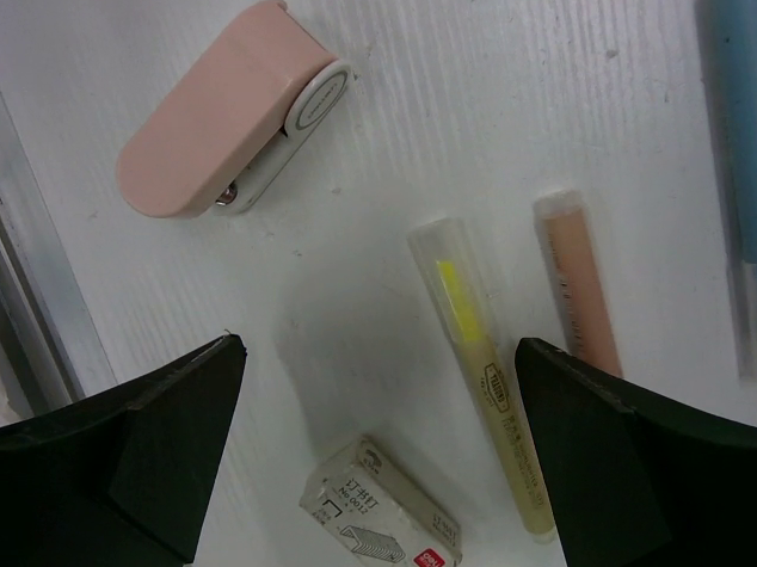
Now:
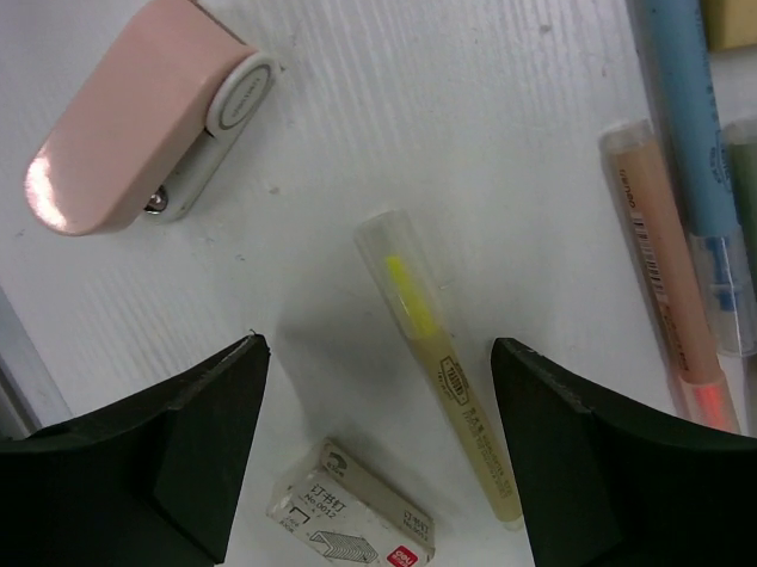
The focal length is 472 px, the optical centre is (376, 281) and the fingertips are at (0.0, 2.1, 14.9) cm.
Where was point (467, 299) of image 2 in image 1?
[515, 307]
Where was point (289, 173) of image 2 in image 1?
[352, 175]
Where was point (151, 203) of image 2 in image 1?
[222, 195]
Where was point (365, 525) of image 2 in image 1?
[396, 524]
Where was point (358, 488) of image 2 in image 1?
[391, 487]
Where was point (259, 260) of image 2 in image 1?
[315, 257]
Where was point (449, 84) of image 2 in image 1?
[514, 100]
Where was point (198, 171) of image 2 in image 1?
[267, 167]
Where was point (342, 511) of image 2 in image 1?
[374, 508]
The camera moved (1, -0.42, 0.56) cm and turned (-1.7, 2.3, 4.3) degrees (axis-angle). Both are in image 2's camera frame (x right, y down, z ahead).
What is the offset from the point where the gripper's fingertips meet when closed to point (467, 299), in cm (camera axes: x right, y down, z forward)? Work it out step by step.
In image 1: (515, 307)
Lens distortion: small
Without the rotation = (515, 307) rotated by (1.7, -2.3, -4.3) degrees = (496, 283)
Shift in x = 496 - 467 = 29 px
Pixels from centre = 496 - 376 = 120 px
Depth = (focal length * move right - pixels from centre * move ahead) / shift = (472 * 1 - 120 * 0.56) / 29 = (472 - 67.2) / 29 = 404.8 / 29 = 14.0 cm
Right of the camera = (x - centre x) * depth / focal length = (467 - 376) * 14.0 / 472 = 2.7 cm
Down from the camera = (y - centre y) * depth / focal length = (299 - 281) * 14.0 / 472 = 0.5 cm
Offset = (right, down, depth) - fingertips = (2.7, 0.5, 14.0) - (0.0, 2.1, 14.9) = (2.7, -1.6, -0.9) cm
Is that point where the fingertips would close? maybe
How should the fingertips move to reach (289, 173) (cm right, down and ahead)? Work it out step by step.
In image 1: (352, 175)
Lens distortion: small
Without the rotation = (352, 175) rotated by (1.7, -2.3, -4.3) degrees = (324, 163)
Shift in x = 324 - 289 = 35 px
Pixels from centre = 324 - 376 = -52 px
Depth = (focal length * move right - pixels from centre * move ahead) / shift = (472 * 1 - (-52) * 0.56) / 35 = (472 - (-29.12)) / 35 = 501.12 / 35 = 14.3 cm
Right of the camera = (x - centre x) * depth / focal length = (289 - 376) * 14.3 / 472 = -2.6 cm
Down from the camera = (y - centre y) * depth / focal length = (173 - 281) * 14.3 / 472 = -3.3 cm
Offset = (right, down, depth) - fingertips = (-2.6, -3.3, 14.3) - (0.0, 2.1, 14.9) = (-2.6, -5.4, -0.6) cm
Is that point where the fingertips would close? no
